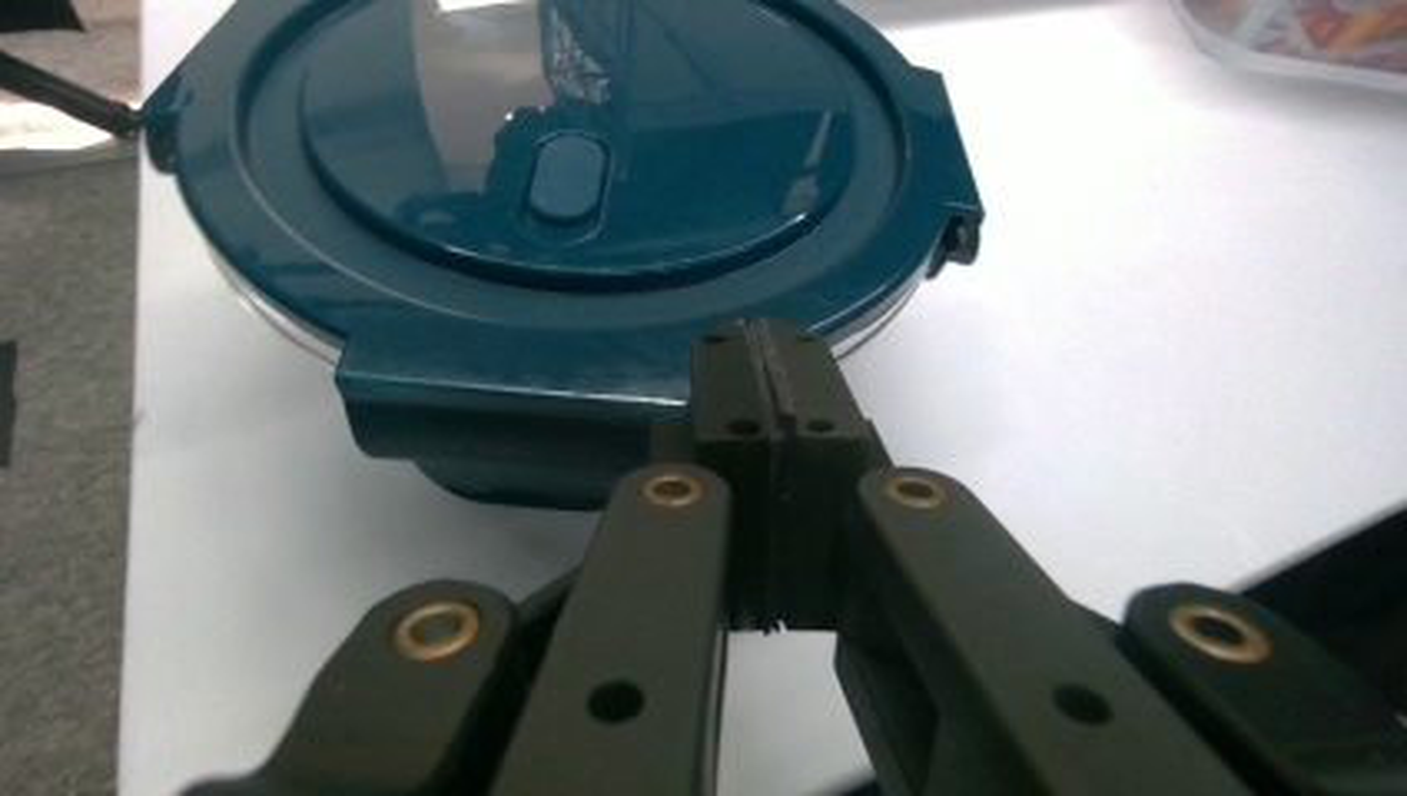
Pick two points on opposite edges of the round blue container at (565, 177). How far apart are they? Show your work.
Real size ≈ 14.6 cm
Edges: (217, 252), (973, 252)
Size in pixels = 973 − 217 = 756 px
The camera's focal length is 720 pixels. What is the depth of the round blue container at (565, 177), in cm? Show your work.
Depth = focal length × real size / size in pixels = 720 × 14.6 / 756 = 13.9 cm
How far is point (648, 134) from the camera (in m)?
0.160
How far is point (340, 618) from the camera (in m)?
0.142
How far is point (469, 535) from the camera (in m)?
0.157
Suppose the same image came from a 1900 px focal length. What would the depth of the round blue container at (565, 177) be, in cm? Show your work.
Depth = focal length × real size / size in pixels = 1900 × 14.6 / 756 = 36.7 cm
